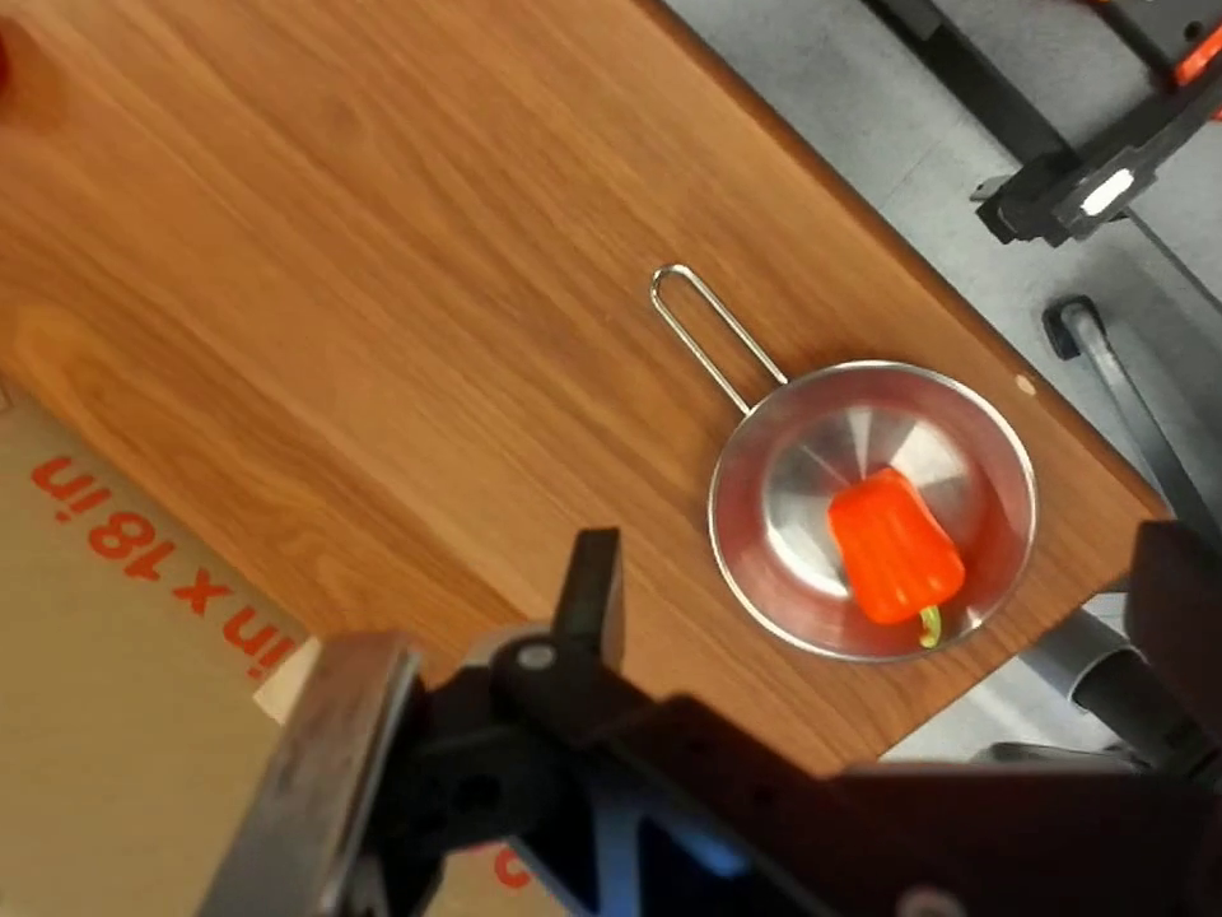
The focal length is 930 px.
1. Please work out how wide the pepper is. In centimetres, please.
4.8 cm wide.
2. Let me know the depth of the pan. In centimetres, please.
Around 42.3 cm.
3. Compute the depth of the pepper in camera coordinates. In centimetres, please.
Roughly 38.7 cm.
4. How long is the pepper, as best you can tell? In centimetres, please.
7.4 cm.
